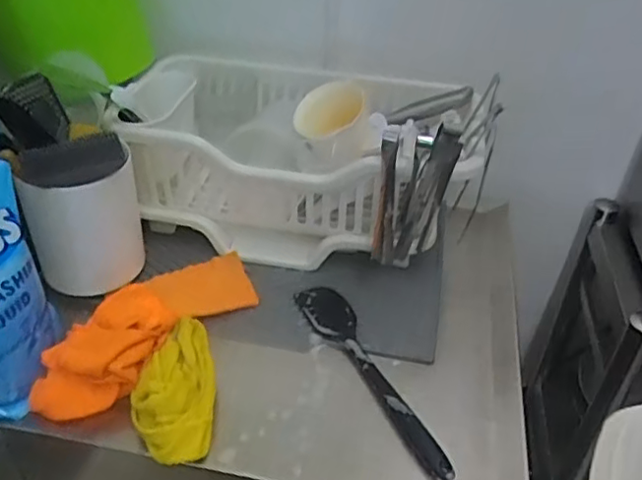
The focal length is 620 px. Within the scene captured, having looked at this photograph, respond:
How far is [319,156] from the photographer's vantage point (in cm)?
71.6

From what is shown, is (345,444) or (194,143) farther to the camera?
(194,143)

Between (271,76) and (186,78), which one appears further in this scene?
(271,76)

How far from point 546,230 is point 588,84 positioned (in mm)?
241

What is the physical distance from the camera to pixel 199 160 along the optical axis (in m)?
0.68

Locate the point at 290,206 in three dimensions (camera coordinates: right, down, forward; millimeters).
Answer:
(-35, -39, 713)

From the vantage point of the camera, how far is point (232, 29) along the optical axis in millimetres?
1181

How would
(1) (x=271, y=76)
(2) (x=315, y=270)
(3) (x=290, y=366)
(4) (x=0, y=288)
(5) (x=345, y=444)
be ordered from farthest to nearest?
(1) (x=271, y=76)
(2) (x=315, y=270)
(3) (x=290, y=366)
(5) (x=345, y=444)
(4) (x=0, y=288)

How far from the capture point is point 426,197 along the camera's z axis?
0.66 metres

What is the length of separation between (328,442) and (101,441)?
206 mm

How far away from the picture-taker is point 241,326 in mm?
670

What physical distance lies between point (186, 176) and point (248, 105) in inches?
6.02

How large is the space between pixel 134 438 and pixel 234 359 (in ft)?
0.40

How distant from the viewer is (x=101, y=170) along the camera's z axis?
575 millimetres

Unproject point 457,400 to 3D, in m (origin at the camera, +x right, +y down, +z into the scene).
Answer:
(0.136, 0.161, 0.615)

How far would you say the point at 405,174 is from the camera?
0.66 metres

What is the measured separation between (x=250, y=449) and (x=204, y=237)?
28.1 cm

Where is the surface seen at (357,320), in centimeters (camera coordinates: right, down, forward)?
(4.1, 8.8, 67.7)

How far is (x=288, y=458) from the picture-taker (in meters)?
0.55

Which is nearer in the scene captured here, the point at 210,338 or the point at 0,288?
the point at 0,288

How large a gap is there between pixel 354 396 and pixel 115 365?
0.744 feet

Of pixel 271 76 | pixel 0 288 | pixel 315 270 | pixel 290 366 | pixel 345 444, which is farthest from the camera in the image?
pixel 271 76

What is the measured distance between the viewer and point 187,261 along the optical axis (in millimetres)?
749
